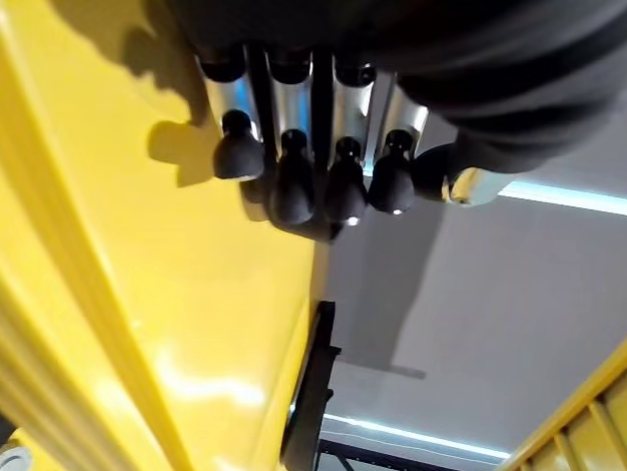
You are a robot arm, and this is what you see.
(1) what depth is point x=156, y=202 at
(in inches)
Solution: 3.5 in.
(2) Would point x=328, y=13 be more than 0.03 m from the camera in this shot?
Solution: Yes.
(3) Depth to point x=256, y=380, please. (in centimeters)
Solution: 21.0 cm.
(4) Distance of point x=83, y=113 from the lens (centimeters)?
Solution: 6.6 cm.
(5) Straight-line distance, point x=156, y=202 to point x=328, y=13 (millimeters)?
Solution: 64 mm.
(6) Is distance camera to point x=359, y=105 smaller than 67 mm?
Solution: No.
